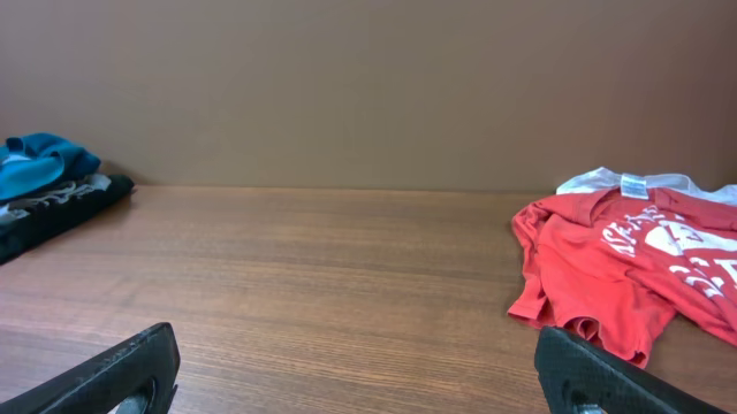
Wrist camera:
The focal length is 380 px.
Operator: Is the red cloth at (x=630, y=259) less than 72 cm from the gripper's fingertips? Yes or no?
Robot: Yes.
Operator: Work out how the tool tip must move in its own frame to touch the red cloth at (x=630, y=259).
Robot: Right 27.7 cm / down 14.2 cm / forward 26.1 cm.
